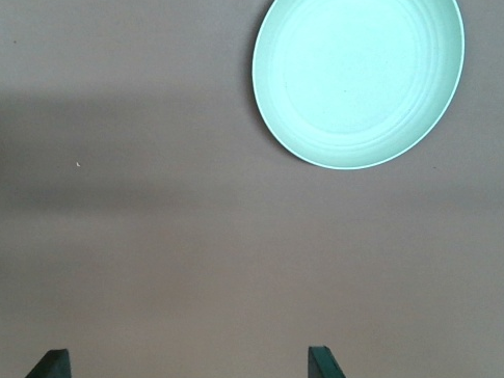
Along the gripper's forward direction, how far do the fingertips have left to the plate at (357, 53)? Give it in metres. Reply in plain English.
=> Along where the gripper points, the separation between its tips and the plate at (357, 53) is 0.299m.
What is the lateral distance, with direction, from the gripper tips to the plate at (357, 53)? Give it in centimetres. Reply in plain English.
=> The horizontal offset in the image from the tool tip to the plate at (357, 53) is 16.9cm right.
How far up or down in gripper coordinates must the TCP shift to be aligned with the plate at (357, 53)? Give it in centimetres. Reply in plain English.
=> In the gripper's own frame, the vertical correction needed to align with the plate at (357, 53) is 19.7cm up.
